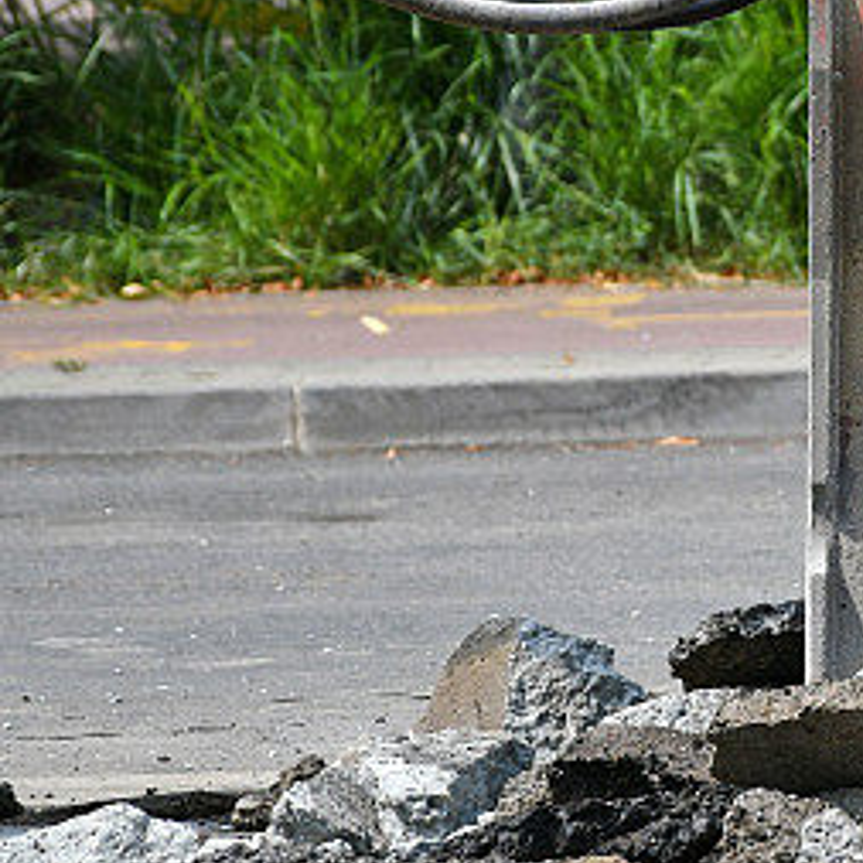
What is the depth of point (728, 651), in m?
10.38
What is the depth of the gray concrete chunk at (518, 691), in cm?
1077.3
